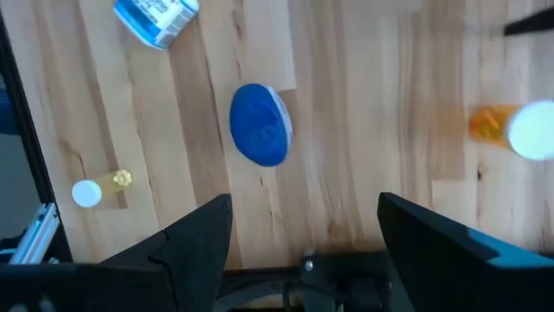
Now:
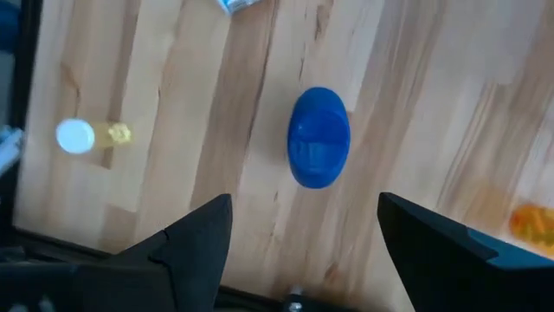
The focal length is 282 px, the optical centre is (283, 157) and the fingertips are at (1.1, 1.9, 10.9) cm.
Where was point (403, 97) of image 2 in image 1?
[333, 58]
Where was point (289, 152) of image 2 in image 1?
[238, 146]
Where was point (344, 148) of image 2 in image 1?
[279, 126]
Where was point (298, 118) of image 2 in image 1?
[235, 117]
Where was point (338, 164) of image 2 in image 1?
[279, 139]
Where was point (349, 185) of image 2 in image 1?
[317, 148]
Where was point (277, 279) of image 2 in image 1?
[290, 248]
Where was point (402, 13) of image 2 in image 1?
out of view
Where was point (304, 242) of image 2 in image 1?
[299, 210]
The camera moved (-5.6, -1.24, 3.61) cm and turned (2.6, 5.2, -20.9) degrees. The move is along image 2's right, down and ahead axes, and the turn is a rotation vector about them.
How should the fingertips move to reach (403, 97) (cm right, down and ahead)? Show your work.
Same point in image 1: (333, 58)
Lens distortion: small
With the camera's turn undone = (333, 58) rotated by (-2.6, -5.2, 20.9) degrees = (336, 92)
Disparity in x = 336 - 403 = -67 px
Pixels from centre = 336 - 283 = 53 px
Depth = (focal length * move right - pixels from centre * move ahead) / disparity = (282 * (-5.6) - 53 * 3.61) / (-67) = (-1579.2 - 191.33) / (-67) = -1770.53 / (-67) = 26.4 cm
Right of the camera ~ 11.4 cm
Down from the camera ~ -5.6 cm
Offset = (right, down, depth) - fingertips = (11.4, -5.6, 26.4) - (1.1, 1.9, 10.9) = (10.3, -7.5, 15.5) cm
Between the fingers? no
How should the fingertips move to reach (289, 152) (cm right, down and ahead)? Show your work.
Same point in image 1: (238, 146)
Lens distortion: small
With the camera's turn undone = (238, 146) rotated by (-2.6, -5.2, 20.9) degrees = (217, 138)
Disparity in x = 217 - 289 = -72 px
Pixels from centre = 217 - 283 = -66 px
Depth = (focal length * move right - pixels from centre * move ahead) / disparity = (282 * (-5.6) - (-66) * 3.61) / (-72) = (-1579.2 - (-238.26)) / (-72) = -1340.94 / (-72) = 18.6 cm
Right of the camera = (x - centre x) * depth / focal length = (289 - 283) * 18.6 / 282 = 0.4 cm
Down from the camera = (y - centre y) * depth / focal length = (152 - 157) * 18.6 / 282 = -0.3 cm
Offset = (right, down, depth) - fingertips = (0.4, -0.3, 18.6) - (1.1, 1.9, 10.9) = (-0.7, -2.2, 7.7) cm
Between the fingers? no
